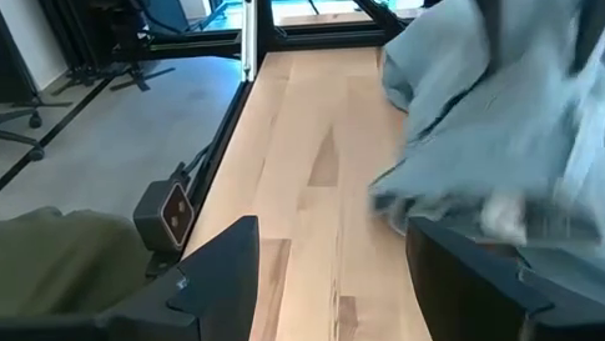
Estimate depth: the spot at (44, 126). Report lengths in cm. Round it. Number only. 243
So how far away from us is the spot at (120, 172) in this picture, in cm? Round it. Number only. 195
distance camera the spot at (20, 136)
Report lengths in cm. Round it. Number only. 222
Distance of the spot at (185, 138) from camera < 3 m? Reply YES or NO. YES.
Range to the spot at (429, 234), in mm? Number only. 92
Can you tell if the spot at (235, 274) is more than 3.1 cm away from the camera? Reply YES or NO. YES.
